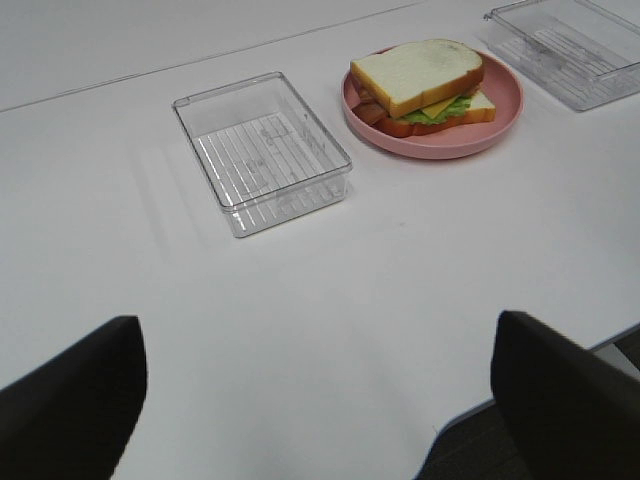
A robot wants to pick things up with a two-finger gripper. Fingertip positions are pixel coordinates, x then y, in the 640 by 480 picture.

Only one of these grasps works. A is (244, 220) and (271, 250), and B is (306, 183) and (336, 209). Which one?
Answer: B

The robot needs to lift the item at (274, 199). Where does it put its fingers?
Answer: [[282, 133], [330, 123]]

